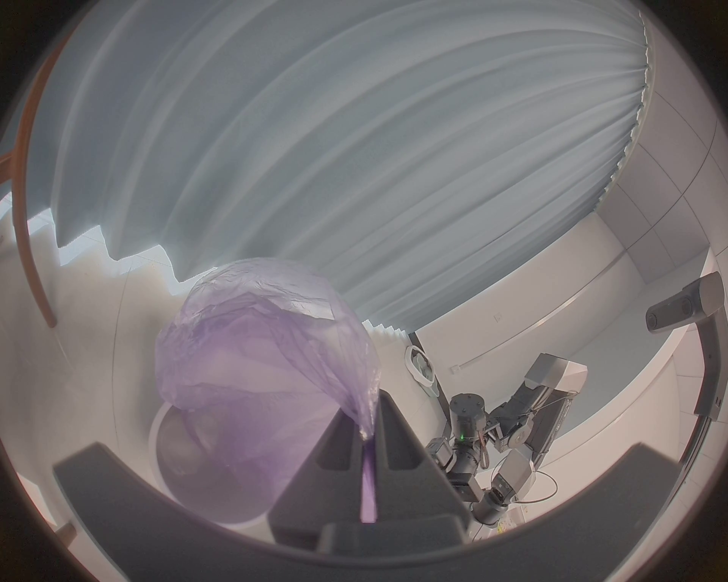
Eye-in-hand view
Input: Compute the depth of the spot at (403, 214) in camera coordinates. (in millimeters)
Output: 588 millimeters
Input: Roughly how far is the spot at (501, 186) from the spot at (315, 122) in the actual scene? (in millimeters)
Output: 738 millimeters
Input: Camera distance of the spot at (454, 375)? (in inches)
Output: 70.3 inches
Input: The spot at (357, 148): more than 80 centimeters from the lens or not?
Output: No
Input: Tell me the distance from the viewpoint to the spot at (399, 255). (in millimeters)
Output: 794 millimeters
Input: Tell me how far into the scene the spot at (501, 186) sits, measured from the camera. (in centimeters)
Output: 62.5 centimeters
